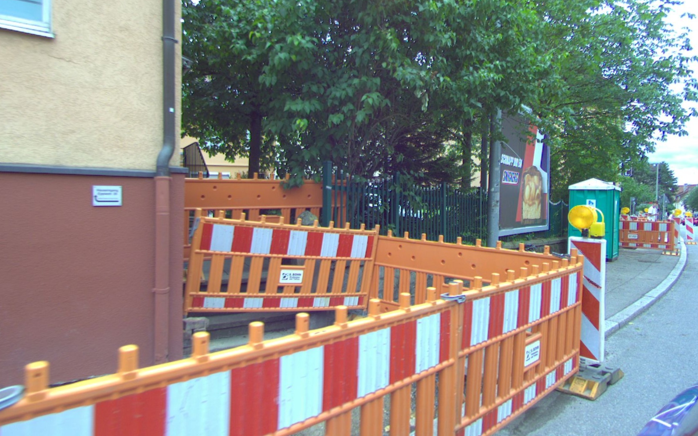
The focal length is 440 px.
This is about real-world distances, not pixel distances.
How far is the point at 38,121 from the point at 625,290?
28.6 ft

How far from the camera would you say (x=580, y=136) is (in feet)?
50.2

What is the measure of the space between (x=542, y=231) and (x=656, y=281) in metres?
3.37

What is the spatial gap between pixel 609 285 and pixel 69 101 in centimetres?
872

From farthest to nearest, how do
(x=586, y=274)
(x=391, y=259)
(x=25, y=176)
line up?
1. (x=586, y=274)
2. (x=391, y=259)
3. (x=25, y=176)

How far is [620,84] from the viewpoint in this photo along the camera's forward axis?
11.6 metres

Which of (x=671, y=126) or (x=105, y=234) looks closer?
(x=105, y=234)

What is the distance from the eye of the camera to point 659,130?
1464 centimetres

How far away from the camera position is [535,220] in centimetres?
1108

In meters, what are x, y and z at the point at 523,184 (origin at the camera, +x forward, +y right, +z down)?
(10.45, 4.03, -0.75)

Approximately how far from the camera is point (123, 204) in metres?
3.37

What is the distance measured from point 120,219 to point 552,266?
993 cm

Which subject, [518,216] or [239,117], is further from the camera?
[518,216]

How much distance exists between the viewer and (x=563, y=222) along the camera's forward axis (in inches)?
531

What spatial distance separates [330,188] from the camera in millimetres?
5472

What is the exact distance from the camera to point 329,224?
5506mm

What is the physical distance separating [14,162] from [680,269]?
13.0 metres

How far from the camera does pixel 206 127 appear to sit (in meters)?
11.0

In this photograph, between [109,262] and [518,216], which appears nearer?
[109,262]

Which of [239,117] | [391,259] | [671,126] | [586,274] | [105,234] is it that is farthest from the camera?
[671,126]

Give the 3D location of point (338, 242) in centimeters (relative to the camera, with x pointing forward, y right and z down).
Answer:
(480, -12, 26)

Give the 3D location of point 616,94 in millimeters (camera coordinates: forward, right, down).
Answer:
(12943, 7573, -3417)

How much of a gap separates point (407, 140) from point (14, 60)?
6191 mm
